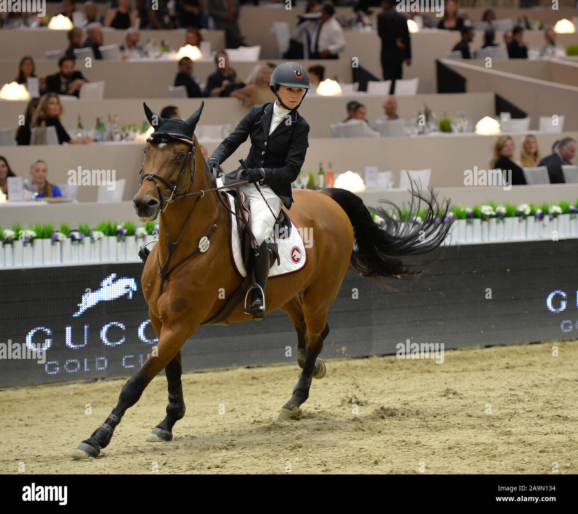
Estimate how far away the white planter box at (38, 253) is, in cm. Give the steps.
Edges: (38, 238), (38, 265)
True size ≈ 26.0 cm
Size in pixels = 265 - 238 = 27 px
Focal length ≈ 740 px
Distance = focal length × true size / size in pixels = 740 × 26.0 / 27 = 712.6 cm
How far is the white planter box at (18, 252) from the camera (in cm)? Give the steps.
Edges: (17, 240), (17, 266)
True size ≈ 25.4 cm
Size in pixels = 266 - 240 = 26 px
Distance = focal length × true size / size in pixels = 740 × 25.4 / 26 = 722.9 cm
